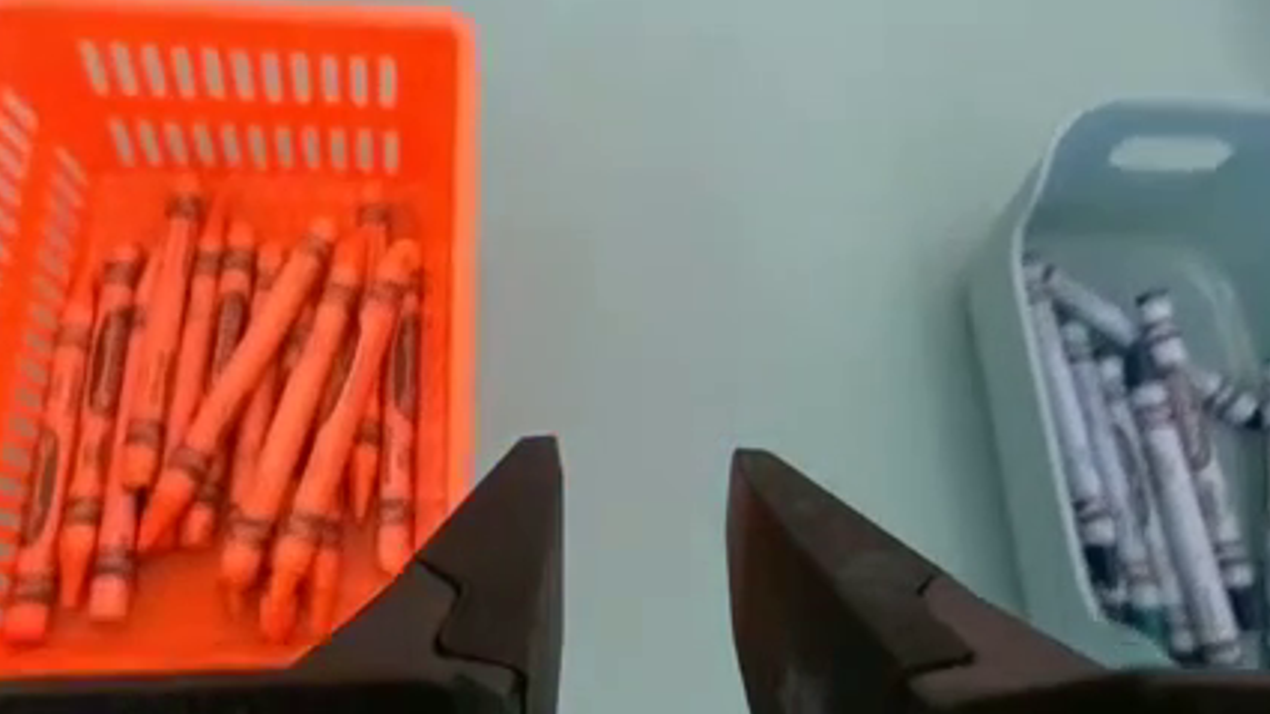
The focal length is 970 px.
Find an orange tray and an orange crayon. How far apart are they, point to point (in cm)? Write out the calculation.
Orange tray: pixel (285, 100), depth ≈ 24.6 cm
Orange crayon: pixel (118, 276), depth ≈ 24.6 cm
Offset in the image plane ≈ 6.2 cm
Depth offset = 24.6 - 24.6 = 0.0 cm
Straight-line distance = √(offset in the image plane² + depth offset²) = √(6.2² + 0.0²) = 6.2 cm
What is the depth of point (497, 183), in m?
0.277
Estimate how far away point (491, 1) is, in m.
0.300
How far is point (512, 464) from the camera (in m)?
0.098
